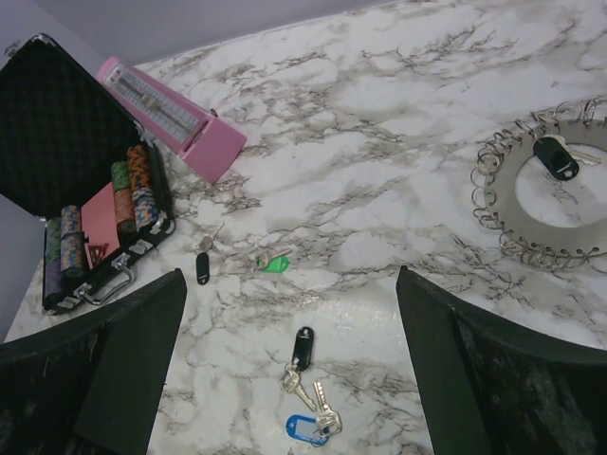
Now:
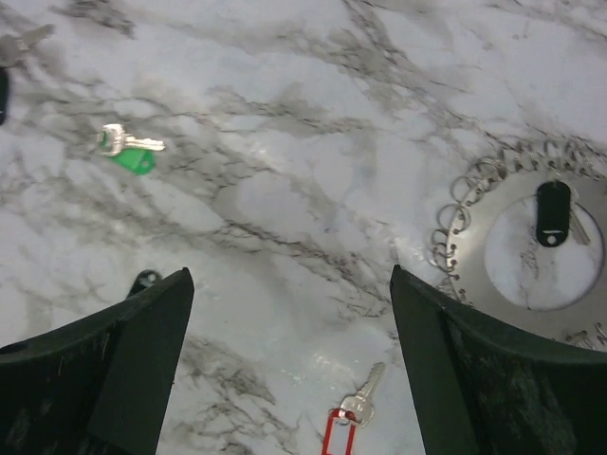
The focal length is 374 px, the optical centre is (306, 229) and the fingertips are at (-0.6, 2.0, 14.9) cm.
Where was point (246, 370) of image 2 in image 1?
[390, 373]
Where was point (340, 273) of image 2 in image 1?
[427, 270]
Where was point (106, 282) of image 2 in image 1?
[279, 348]
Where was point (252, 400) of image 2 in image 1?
[405, 397]
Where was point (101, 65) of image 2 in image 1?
[249, 227]
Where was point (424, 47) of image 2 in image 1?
[413, 125]
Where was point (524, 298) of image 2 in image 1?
[577, 221]
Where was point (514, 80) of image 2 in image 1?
[476, 108]
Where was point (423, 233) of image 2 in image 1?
[470, 217]
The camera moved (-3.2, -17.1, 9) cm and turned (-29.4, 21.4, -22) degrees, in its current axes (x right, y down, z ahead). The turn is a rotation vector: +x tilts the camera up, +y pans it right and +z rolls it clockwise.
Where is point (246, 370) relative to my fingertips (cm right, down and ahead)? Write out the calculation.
Same point in image 1: (390, 373)
Lens distortion: small
With the camera's turn undone = (390, 373) rotated by (29.4, -21.4, 22) degrees = (228, 170)
Parallax in y = 170 - 370 = -200 px
Pixels from centre = 170 - 229 = -59 px
Depth = (focal length * move down - pixels from centre * move ahead) / parallax = (374 * (-17.1) - (-59) * 9) / (-200) = (-6395.4 - (-531)) / (-200) = -5864.4 / (-200) = 29.3 cm
Right of the camera = (x - centre x) * depth / focal length = (246 - 306) * 29.3 / 374 = -4.7 cm
Down from the camera = (y - centre y) * depth / focal length = (370 - 229) * 29.3 / 374 = 11.0 cm
Offset = (right, down, depth) - fingertips = (-4.7, 11.0, 29.3) - (-0.6, 2.0, 14.9) = (-4.1, 9.0, 14.4) cm
Would the fingertips close on that exact spot? no
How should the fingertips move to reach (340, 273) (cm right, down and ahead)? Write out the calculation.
Same point in image 1: (427, 270)
Lens distortion: small
With the camera's turn undone = (427, 270) rotated by (29.4, -21.4, 22) degrees = (300, 92)
Parallax in y = 92 - 273 = -181 px
Pixels from centre = 92 - 229 = -137 px
Depth = (focal length * move down - pixels from centre * move ahead) / parallax = (374 * (-17.1) - (-137) * 9) / (-181) = (-6395.4 - (-1233)) / (-181) = -5162.4 / (-181) = 28.5 cm
Right of the camera = (x - centre x) * depth / focal length = (340 - 306) * 28.5 / 374 = 2.6 cm
Down from the camera = (y - centre y) * depth / focal length = (273 - 229) * 28.5 / 374 = 3.4 cm
Offset = (right, down, depth) - fingertips = (2.6, 3.4, 28.5) - (-0.6, 2.0, 14.9) = (3.2, 1.4, 13.6) cm
Would the fingertips close on that exact spot? no
